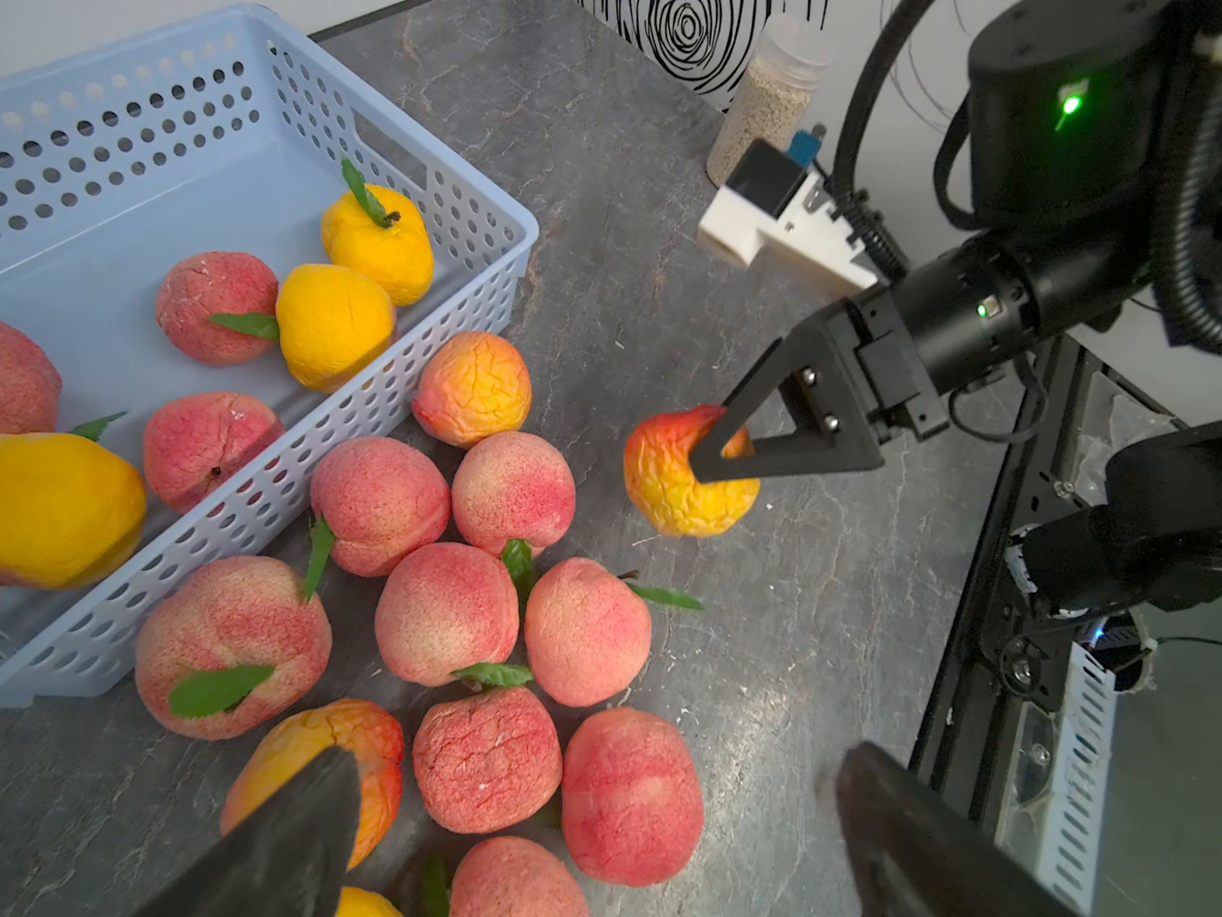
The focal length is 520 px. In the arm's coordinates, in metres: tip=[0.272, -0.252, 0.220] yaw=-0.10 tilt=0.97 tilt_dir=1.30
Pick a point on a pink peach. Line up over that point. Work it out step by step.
Pink peach: at (381, 497)
Going straight down, the gripper lands at: (507, 763)
Gap right in the image ≈ -0.072 m
Gap up in the image ≈ 0.108 m
Image right, in the arm's axes = (cos(yaw), sin(yaw)) = (cos(-0.10), sin(-0.10)) = (0.995, -0.100)
Image up, in the arm's axes = (-sin(yaw), cos(yaw)) = (0.100, 0.995)
Move = gap right × image right + gap up × image up = -0.072 × (0.995, -0.100) + 0.108 × (0.100, 0.995) = (-0.061, 0.115) m
Target = tip + move = (0.272, -0.252) + (-0.061, 0.115) = (0.211, -0.137) m
Length of the move = √((-0.061)² + 0.115²) = 0.130 m
Lined up before the move (within 0.02 m)? 0.130 ≥ 0.02, so no
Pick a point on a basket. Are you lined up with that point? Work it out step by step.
Basket: at (39, 192)
Going straight down, the gripper lands at: (507, 763)
Gap right in the image ≈ -0.299 m
Gap up in the image ≈ 0.282 m
Image right, in the arm's axes = (cos(yaw), sin(yaw)) = (cos(-0.10), sin(-0.10)) = (0.995, -0.100)
Image up, in the arm's axes = (-sin(yaw), cos(yaw)) = (0.100, 0.995)
Move = gap right × image right + gap up × image up = -0.299 × (0.995, -0.100) + 0.282 × (0.100, 0.995) = (-0.269, 0.310) m
Target = tip + move = (0.272, -0.252) + (-0.269, 0.310) = (0.003, 0.058) m
Length of the move = √((-0.269)² + 0.310²) = 0.410 m
Lined up (within 0.02 m)? 0.410 ≥ 0.02, so no
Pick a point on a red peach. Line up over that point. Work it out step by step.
Red peach: at (210, 432)
Going straight down, the gripper lands at: (507, 763)
Gap right in the image ≈ -0.157 m
Gap up in the image ≈ 0.135 m
Image right, in the arm's axes = (cos(yaw), sin(yaw)) = (cos(-0.10), sin(-0.10)) = (0.995, -0.100)
Image up, in the arm's axes = (-sin(yaw), cos(yaw)) = (0.100, 0.995)
Move = gap right × image right + gap up × image up = -0.157 × (0.995, -0.100) + 0.135 × (0.100, 0.995) = (-0.143, 0.150) m
Target = tip + move = (0.272, -0.252) + (-0.143, 0.150) = (0.129, -0.102) m
Length of the move = √((-0.143)² + 0.150²) = 0.207 m
Lined up before the move (within 0.02 m)? 0.207 ≥ 0.02, so no
